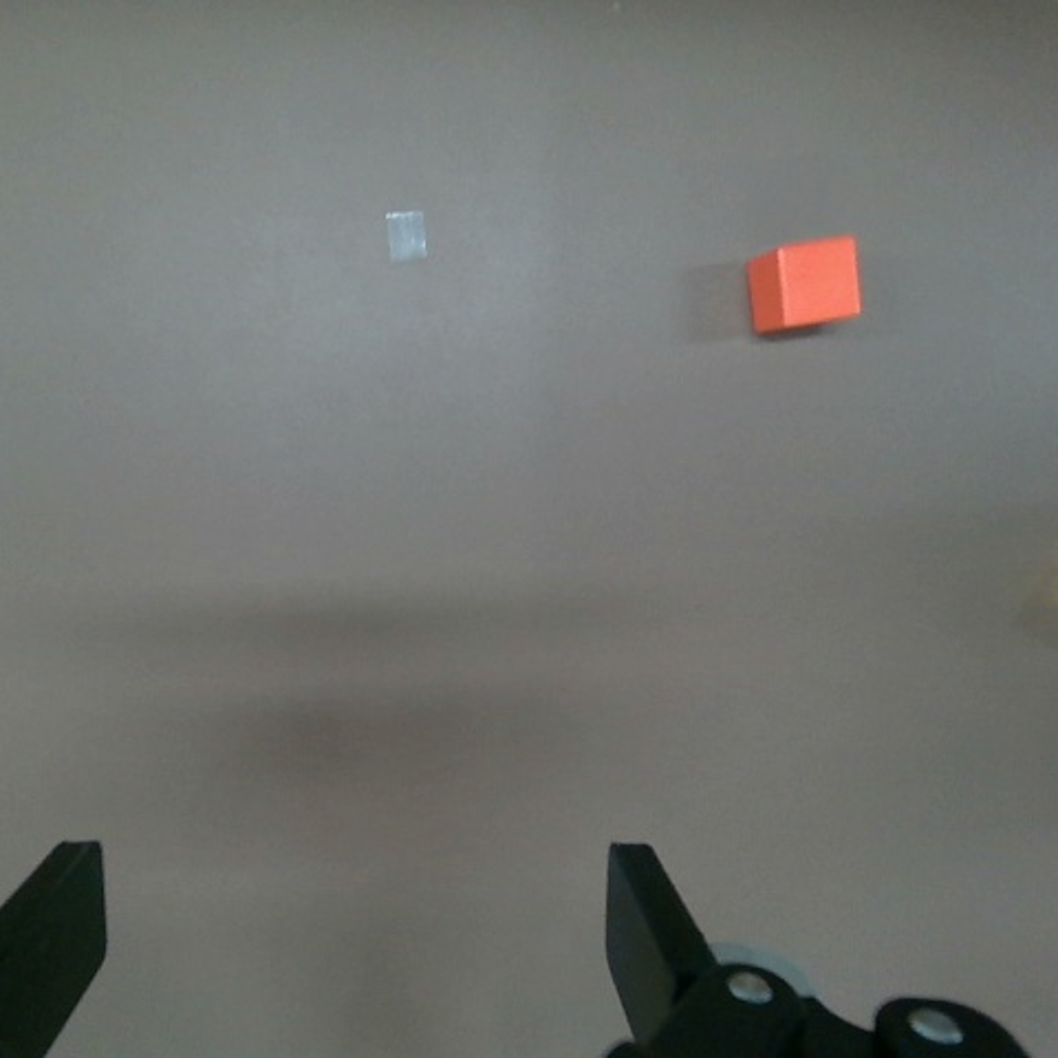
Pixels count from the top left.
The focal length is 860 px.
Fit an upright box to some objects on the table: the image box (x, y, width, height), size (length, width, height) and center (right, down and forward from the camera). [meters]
- orange cube: [747, 236, 115, 99], [0.052, 0.050, 0.050], [0.173, -0.156, 0.578] m

